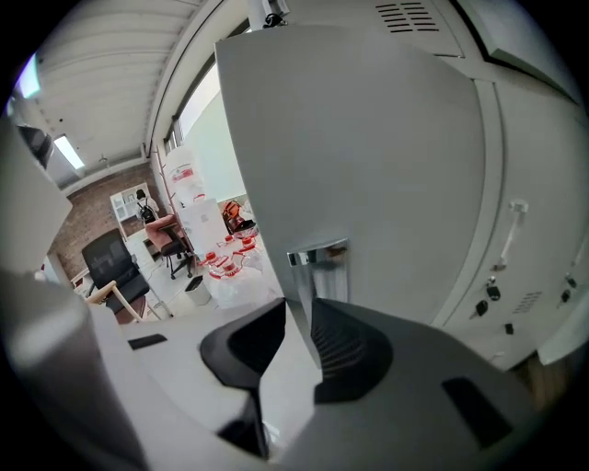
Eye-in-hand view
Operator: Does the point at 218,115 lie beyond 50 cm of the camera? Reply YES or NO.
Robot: YES.
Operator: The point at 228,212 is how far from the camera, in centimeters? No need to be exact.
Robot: 124
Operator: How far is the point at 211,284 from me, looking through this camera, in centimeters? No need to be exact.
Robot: 67
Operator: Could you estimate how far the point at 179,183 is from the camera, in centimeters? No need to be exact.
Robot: 90
